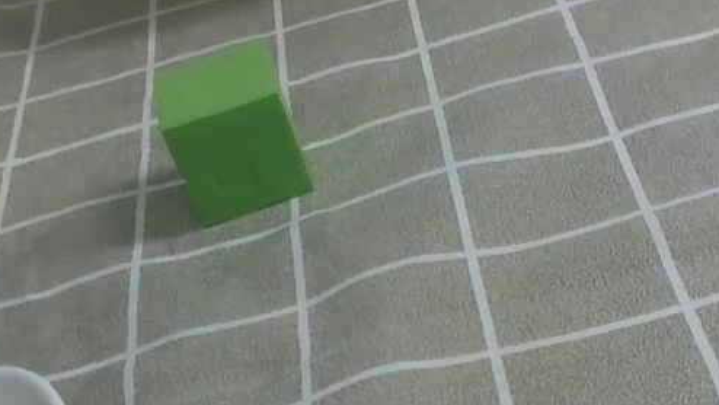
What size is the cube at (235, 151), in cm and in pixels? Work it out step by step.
Real span ≈ 4.8 cm
Edges: (205, 57), (254, 209)
Apparent span = √((254 - 205)² + (209 - 57)²) = 160 px
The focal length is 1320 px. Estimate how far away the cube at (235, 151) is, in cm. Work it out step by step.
Depth = focal length · real span / apparent span = 1320 · 4.8 / 160 = 39.6 cm
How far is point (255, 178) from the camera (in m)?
0.392
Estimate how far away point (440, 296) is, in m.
0.347
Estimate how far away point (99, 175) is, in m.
0.435
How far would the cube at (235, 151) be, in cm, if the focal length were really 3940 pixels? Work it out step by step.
Depth = focal length · real span / apparent span = 3940 · 4.8 / 160 = 118.2 cm
